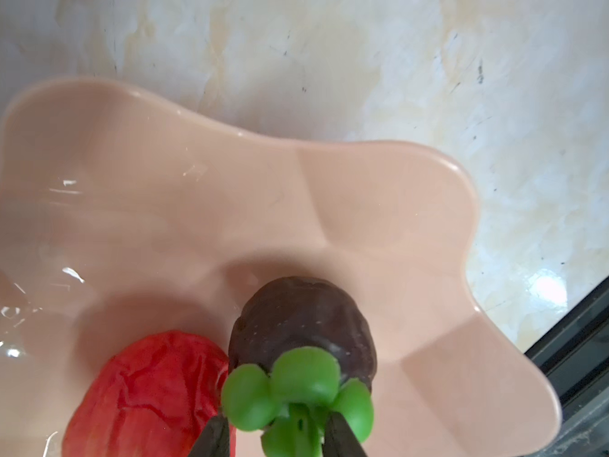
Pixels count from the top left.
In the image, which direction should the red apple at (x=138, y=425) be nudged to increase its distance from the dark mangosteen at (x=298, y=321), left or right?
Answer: left
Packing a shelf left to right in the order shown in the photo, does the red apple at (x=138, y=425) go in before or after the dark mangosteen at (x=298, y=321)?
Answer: before
